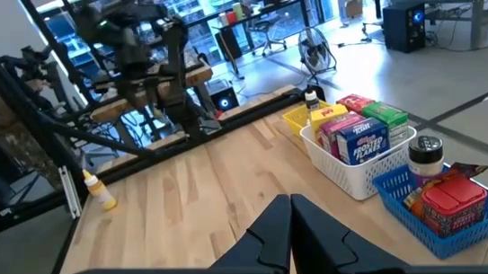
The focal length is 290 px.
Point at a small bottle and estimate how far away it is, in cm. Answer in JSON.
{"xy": [100, 192], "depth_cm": 72.5}
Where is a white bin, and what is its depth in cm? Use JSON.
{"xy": [351, 176], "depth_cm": 48.5}
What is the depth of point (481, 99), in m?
2.17
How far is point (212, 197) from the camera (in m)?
0.67
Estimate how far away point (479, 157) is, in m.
1.69
